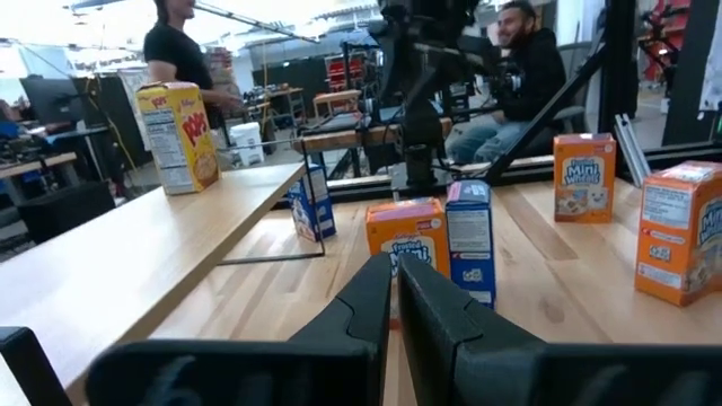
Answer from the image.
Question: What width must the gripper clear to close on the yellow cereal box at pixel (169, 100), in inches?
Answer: 2.9

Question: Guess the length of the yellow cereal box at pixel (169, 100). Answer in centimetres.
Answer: 12.3

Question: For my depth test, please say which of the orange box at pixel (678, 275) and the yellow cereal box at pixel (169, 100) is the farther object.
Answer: yellow cereal box

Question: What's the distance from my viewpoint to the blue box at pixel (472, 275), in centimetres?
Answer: 36.0

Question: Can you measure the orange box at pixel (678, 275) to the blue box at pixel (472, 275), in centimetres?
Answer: 18.8

